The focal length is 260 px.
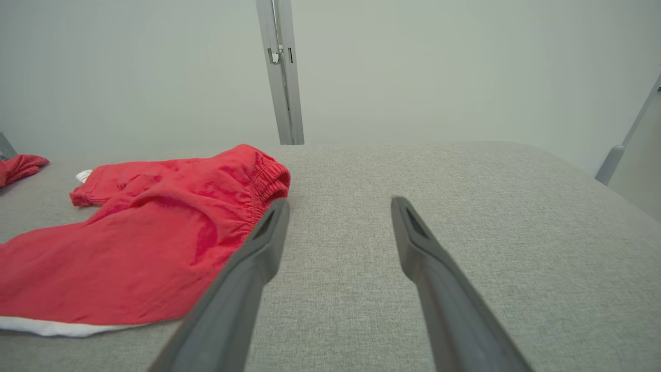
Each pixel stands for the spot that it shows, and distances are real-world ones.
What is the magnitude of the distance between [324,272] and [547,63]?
0.79m

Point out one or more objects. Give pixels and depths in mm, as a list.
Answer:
- gathered elastic waistband [265, 181]: 245 mm

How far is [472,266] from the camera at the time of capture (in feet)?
0.72

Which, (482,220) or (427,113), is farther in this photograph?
(427,113)

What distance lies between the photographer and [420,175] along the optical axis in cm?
34.4

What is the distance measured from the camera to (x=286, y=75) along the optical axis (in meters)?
0.68

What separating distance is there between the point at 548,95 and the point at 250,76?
2.618ft

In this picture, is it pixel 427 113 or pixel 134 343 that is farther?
pixel 427 113

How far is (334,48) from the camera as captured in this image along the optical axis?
0.64m

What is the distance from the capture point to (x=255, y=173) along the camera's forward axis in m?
0.24

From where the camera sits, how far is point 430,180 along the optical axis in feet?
1.10

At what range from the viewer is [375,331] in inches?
7.05

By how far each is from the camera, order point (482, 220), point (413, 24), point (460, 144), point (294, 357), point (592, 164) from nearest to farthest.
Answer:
point (294, 357)
point (482, 220)
point (460, 144)
point (413, 24)
point (592, 164)

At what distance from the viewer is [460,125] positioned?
720 millimetres

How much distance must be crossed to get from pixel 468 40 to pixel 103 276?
0.79 m

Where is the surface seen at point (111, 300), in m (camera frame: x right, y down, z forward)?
(-0.168, 0.089, 0.189)

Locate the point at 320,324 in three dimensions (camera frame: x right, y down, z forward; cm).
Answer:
(-0.7, 10.1, 18.4)

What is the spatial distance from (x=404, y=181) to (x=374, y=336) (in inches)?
7.96
